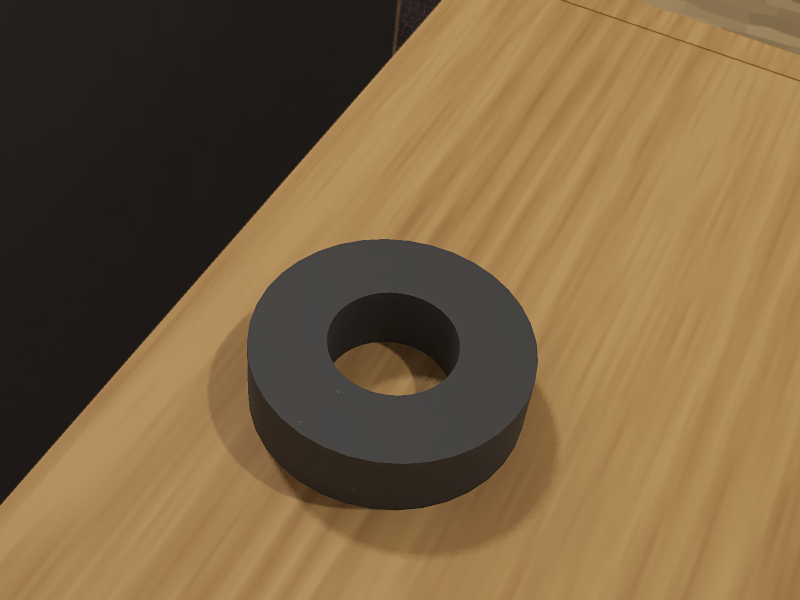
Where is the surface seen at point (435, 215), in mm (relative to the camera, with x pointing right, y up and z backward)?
(10, 24, -335)

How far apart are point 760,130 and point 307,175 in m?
0.15

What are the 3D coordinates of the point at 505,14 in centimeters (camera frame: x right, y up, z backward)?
(3.7, 10.0, -40.7)

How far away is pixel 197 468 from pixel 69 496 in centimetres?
2.9

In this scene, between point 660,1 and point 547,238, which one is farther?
point 660,1

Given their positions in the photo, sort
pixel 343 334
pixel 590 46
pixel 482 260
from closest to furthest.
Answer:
pixel 343 334, pixel 482 260, pixel 590 46

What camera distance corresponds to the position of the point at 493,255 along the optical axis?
1.070ft

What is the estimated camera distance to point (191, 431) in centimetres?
27.8

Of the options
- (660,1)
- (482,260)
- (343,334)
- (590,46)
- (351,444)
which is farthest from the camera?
(660,1)

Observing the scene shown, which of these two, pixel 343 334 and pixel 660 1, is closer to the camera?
pixel 343 334

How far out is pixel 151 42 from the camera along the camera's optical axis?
2.523 ft

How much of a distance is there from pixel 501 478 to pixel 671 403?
52 millimetres

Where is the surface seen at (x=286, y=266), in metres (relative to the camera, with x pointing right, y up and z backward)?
(-0.031, 0.009, -0.317)

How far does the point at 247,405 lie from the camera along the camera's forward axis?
28.4 cm

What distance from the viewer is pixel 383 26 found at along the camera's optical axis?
126.7 centimetres

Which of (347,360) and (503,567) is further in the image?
(347,360)

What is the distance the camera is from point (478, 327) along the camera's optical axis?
0.28 metres

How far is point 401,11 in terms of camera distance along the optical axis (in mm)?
2174

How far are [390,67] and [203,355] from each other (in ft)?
0.44

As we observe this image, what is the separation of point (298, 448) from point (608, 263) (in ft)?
0.38

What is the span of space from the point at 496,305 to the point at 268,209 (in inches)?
3.15

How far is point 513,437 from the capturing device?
27.4 cm

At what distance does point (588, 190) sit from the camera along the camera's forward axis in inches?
13.70
